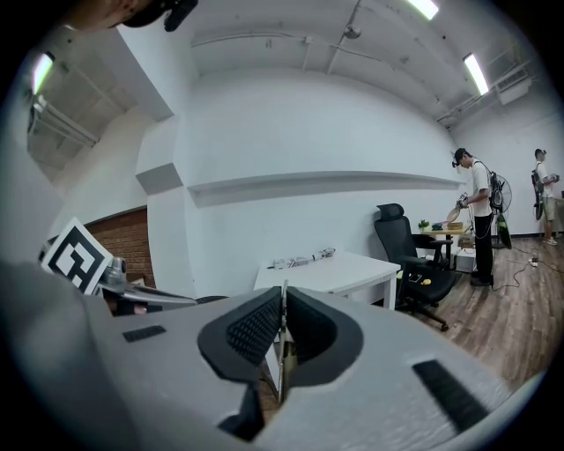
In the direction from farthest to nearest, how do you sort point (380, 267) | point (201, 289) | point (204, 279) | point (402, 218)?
1. point (402, 218)
2. point (204, 279)
3. point (201, 289)
4. point (380, 267)

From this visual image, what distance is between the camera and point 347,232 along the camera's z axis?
1.225 meters

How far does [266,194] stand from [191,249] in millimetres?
779

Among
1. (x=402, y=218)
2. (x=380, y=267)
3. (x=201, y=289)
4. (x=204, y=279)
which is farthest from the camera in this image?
(x=402, y=218)

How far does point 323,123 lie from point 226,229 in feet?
4.476

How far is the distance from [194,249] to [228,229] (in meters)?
0.332

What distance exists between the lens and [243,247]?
1106 mm

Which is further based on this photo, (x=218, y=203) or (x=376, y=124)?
(x=376, y=124)

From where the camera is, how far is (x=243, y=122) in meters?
1.003

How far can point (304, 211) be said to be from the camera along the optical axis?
1.190 meters

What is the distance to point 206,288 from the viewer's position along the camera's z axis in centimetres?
101.0

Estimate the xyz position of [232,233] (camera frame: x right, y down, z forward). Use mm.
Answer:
(-438, 99, 1104)

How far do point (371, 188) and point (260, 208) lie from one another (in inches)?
48.16

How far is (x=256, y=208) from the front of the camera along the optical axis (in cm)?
114.4

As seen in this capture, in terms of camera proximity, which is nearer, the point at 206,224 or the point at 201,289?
the point at 201,289

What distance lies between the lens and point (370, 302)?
3.892 ft

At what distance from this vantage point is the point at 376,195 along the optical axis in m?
1.303

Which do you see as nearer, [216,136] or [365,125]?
[216,136]

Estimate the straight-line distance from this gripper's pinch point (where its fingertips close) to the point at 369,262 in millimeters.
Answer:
884

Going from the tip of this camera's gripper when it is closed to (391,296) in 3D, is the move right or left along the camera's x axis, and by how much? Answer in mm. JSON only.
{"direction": "right", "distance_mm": 654}

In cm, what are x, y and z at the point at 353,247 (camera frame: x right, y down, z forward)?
(70.6, 25.5, 122.1)

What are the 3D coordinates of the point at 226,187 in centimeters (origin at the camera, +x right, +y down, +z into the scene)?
(-50.7, -31.5, 111.2)

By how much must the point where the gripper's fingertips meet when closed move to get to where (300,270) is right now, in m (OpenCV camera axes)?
(0.129, 0.274, 0.754)

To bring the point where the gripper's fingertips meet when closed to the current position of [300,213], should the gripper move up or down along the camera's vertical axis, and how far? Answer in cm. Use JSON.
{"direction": "up", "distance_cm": 13.2}

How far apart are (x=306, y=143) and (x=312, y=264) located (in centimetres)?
102.4

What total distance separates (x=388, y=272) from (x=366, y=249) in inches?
28.49

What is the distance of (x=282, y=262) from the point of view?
102.4cm
